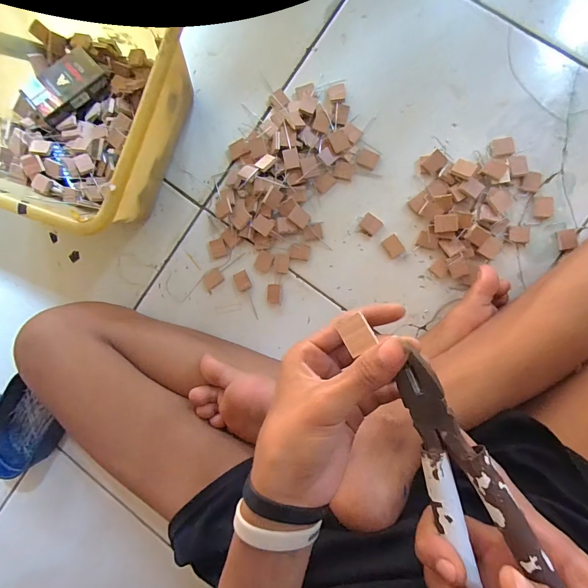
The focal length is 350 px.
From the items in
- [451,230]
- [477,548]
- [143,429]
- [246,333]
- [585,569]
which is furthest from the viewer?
[246,333]

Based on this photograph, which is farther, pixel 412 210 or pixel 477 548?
pixel 412 210

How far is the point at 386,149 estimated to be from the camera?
1.433 feet

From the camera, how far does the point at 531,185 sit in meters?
0.416

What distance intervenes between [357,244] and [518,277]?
0.194 metres

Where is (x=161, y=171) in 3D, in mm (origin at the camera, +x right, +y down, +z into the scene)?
(-176, -163, 464)

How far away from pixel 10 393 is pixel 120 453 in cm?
24.5

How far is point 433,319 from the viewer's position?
43.0 centimetres

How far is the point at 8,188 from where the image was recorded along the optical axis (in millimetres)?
431

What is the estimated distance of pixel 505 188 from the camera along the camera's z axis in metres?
0.417

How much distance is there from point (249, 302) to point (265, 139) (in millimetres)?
210

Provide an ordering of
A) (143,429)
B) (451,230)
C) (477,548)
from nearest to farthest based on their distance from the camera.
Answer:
1. (477,548)
2. (143,429)
3. (451,230)

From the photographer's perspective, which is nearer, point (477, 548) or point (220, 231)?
point (477, 548)

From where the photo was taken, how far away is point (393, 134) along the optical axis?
0.436m

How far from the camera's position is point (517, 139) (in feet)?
1.370

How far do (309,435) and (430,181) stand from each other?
346 millimetres

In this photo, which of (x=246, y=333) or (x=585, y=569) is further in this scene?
(x=246, y=333)

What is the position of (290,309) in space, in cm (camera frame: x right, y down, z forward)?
(-0.4, 2.0, 45.1)

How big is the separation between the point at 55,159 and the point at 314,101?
336 millimetres

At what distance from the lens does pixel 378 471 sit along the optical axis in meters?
0.312

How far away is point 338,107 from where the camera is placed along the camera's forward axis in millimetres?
439

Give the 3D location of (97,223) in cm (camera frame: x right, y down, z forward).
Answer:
(-20.5, -7.4, 36.3)

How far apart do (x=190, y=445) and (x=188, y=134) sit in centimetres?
38.5
